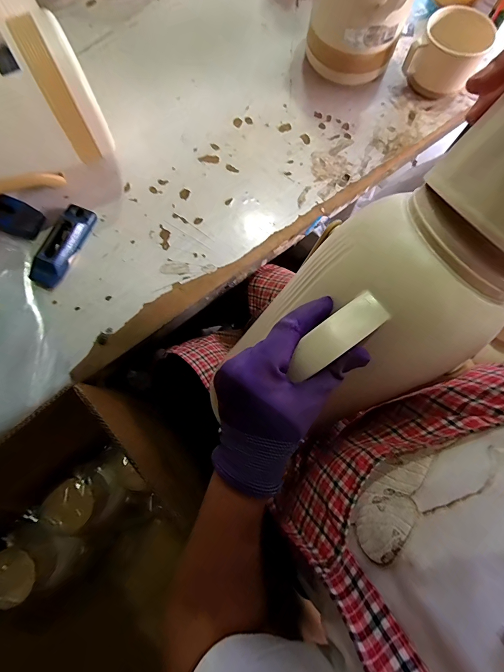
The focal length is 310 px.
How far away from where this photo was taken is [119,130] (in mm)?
528

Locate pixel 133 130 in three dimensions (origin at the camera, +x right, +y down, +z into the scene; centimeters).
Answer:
(-20.1, -35.0, 53.1)

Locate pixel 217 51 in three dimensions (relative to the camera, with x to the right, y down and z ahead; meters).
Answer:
(-0.064, -0.533, 0.584)

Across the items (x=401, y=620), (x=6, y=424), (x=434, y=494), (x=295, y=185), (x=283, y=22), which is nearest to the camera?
(x=401, y=620)

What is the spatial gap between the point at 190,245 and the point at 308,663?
0.474m

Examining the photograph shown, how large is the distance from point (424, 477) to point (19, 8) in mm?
755

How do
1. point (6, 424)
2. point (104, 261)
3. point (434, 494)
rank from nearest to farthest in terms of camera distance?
point (434, 494) → point (6, 424) → point (104, 261)

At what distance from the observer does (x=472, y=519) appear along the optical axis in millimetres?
175

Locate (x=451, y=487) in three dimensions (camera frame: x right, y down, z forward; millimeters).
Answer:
(128, 98, 201)

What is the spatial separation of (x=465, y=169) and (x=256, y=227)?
34.8 centimetres

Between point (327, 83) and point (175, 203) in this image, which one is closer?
point (175, 203)

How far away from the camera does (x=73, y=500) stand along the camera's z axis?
62.7cm

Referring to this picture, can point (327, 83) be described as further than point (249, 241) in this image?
Yes

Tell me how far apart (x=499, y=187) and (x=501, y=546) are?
7.33 inches

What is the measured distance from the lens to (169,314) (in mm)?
473

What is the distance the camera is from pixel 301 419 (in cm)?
21.4

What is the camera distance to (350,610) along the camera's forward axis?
0.595 feet

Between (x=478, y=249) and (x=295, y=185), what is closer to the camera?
(x=478, y=249)

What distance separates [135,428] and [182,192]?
1.253ft

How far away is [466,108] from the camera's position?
1.863 feet

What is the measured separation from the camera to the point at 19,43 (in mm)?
348

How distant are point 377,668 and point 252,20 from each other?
2.912ft

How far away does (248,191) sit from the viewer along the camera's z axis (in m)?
0.515
